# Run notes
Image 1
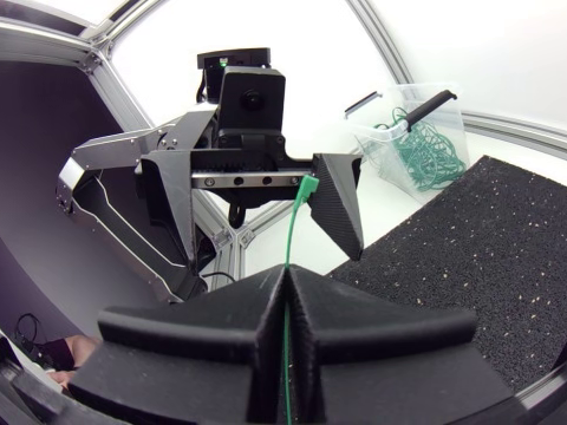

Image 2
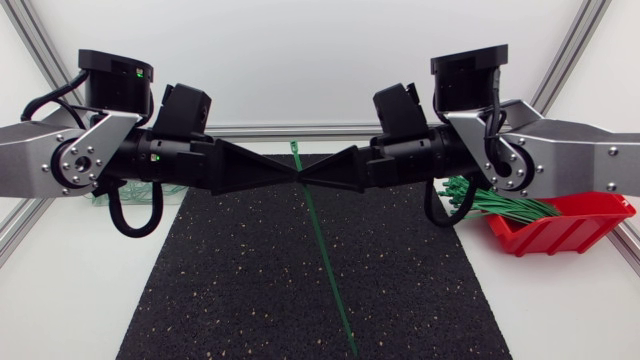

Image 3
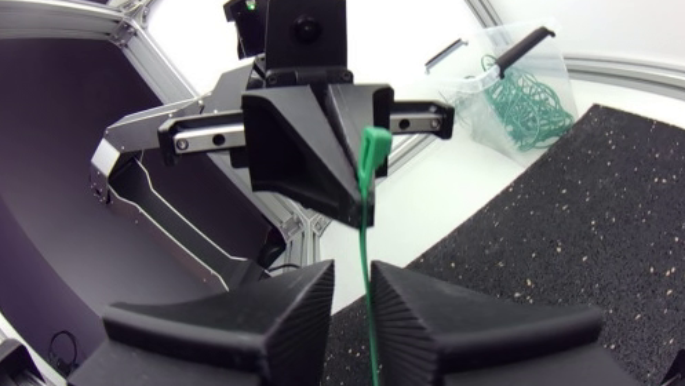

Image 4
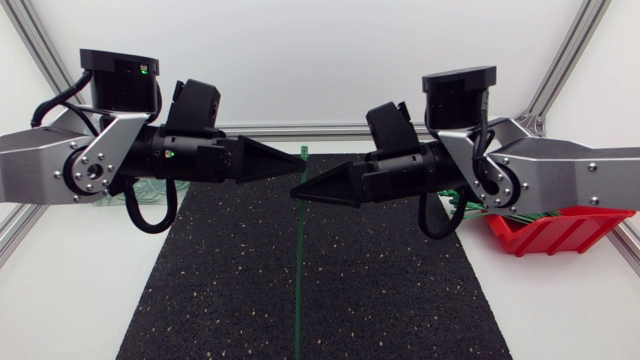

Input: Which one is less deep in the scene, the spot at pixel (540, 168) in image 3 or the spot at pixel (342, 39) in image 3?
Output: The spot at pixel (342, 39) in image 3
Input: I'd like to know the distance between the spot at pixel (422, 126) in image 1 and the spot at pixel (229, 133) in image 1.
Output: 37 cm
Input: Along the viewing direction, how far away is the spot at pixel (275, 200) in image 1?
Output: 20 cm
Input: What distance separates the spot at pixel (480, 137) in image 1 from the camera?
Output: 49 cm
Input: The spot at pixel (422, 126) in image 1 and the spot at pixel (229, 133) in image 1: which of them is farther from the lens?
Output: The spot at pixel (422, 126) in image 1
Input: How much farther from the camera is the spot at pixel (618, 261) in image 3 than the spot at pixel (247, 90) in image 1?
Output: 4 cm
